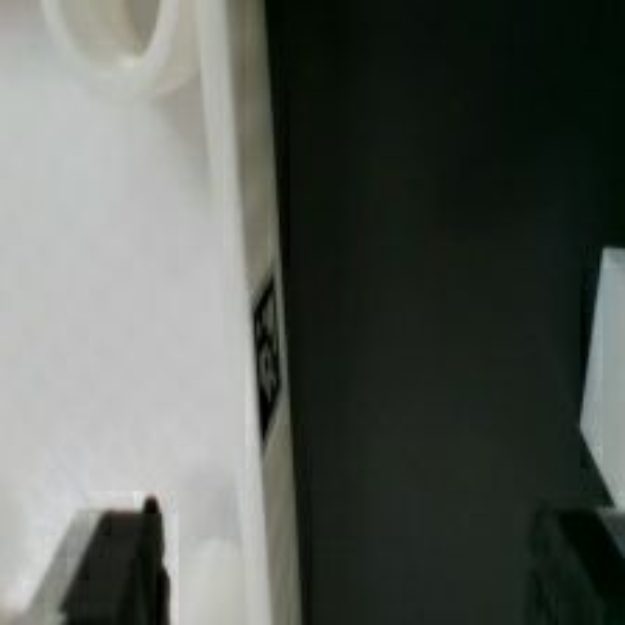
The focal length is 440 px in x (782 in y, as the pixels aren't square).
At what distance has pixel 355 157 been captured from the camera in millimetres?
121

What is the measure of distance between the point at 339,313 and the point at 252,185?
0.125 ft

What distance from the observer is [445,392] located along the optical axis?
13.1 cm

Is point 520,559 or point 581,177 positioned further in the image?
point 520,559

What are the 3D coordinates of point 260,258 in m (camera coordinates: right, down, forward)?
(-0.014, -0.007, 0.111)

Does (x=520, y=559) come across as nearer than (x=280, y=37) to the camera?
No

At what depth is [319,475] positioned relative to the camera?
0.142 meters

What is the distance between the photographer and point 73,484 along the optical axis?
0.152 meters

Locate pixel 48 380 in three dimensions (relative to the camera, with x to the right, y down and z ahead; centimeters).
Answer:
(-8.8, 1.4, 14.6)

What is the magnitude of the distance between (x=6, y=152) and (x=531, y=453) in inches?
6.48

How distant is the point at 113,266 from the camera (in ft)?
0.440

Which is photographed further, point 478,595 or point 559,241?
point 478,595

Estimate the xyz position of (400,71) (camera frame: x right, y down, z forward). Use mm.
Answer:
(22, -35, 116)

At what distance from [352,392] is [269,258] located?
36 mm

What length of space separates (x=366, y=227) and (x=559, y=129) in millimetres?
51

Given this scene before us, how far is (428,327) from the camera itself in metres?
0.128

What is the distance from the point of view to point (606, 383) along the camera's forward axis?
116mm

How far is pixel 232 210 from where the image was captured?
96mm

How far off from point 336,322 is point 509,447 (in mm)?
56

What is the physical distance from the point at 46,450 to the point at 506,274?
152 millimetres

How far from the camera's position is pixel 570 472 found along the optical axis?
0.428 ft
